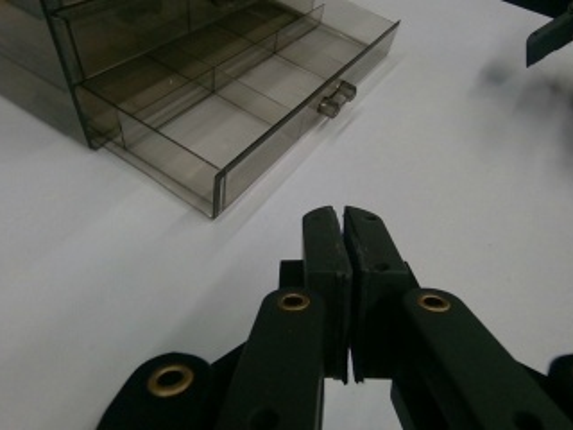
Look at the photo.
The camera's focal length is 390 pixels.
the point at 480,72 minus the point at 228,273 depth	15 centimeters
lens-to-drawer at 230,115 distance	25 centimeters
the point at 364,111 or the point at 219,318 farther away	The point at 364,111
the point at 498,192 camera range	24 centimeters
